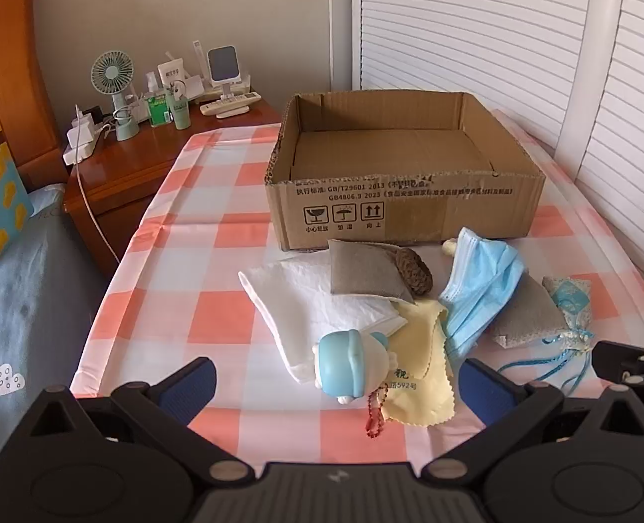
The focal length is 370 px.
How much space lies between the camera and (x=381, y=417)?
224 mm

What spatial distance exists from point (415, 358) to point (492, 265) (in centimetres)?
8.3

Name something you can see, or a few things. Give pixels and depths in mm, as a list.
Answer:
- wooden nightstand (143, 158): 636 mm
- small fan (113, 78): 634 mm
- open cardboard box (405, 205): 304 mm

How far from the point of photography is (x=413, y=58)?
765 millimetres

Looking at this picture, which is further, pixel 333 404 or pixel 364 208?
pixel 364 208

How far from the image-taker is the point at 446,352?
24.0 cm

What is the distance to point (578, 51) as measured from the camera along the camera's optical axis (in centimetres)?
36.6

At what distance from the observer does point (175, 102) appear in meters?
0.666

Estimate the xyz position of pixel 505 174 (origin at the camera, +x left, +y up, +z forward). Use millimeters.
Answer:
(-154, 75, 283)

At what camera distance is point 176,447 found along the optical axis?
6.2cm

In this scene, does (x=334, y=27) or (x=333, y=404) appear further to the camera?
(x=334, y=27)

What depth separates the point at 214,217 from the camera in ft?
1.274

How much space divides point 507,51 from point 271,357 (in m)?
0.611

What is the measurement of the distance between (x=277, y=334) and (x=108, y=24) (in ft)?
2.996

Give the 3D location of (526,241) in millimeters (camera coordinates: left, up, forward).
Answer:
(-204, 21, 335)

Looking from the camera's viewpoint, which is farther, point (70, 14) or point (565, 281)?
point (70, 14)

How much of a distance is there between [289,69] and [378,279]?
0.921 metres

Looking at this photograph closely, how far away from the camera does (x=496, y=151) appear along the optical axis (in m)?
0.389
